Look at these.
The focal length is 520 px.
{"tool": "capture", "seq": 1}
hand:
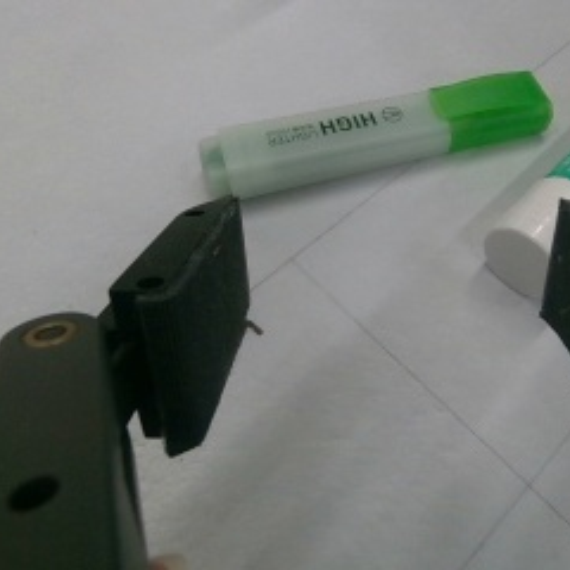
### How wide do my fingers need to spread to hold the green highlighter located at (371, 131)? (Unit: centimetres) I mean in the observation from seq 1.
2.1

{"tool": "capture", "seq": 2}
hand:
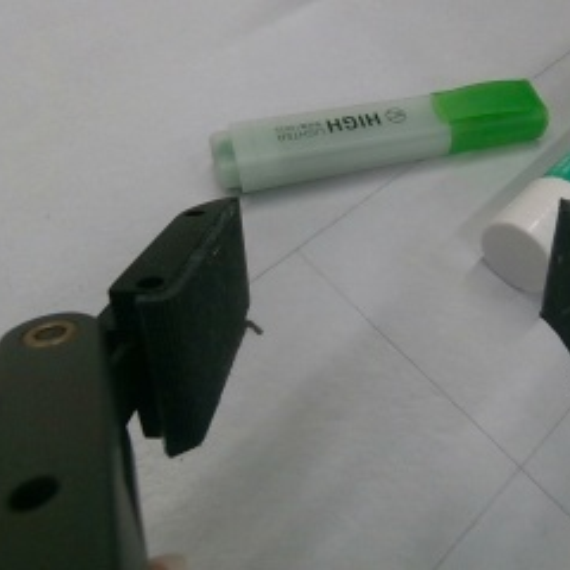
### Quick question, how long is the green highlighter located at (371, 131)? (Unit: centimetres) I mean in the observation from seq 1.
12.0

